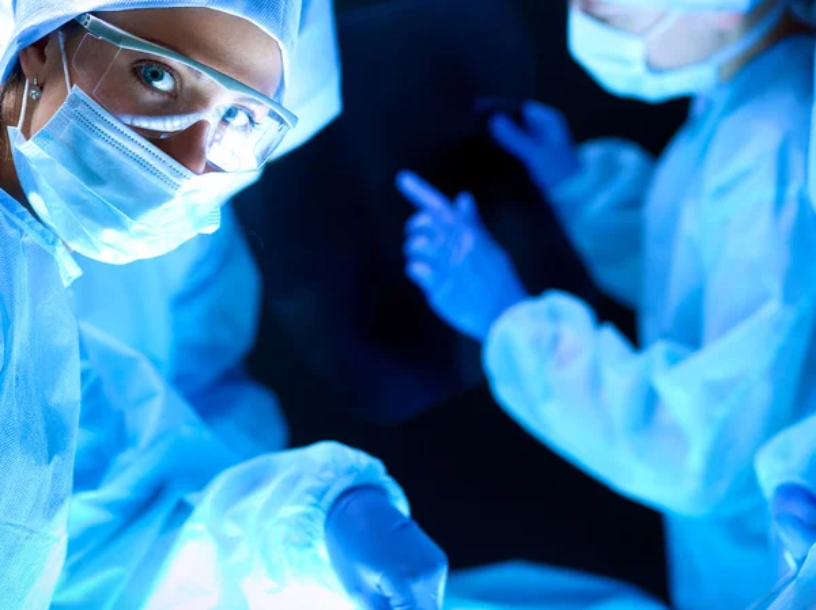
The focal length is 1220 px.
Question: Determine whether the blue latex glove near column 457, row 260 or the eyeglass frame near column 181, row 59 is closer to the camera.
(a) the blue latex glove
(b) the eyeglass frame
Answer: (b)

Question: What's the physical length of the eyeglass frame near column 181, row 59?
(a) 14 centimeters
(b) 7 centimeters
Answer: (a)

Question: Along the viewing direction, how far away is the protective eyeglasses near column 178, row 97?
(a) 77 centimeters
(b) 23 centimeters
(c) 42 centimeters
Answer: (a)

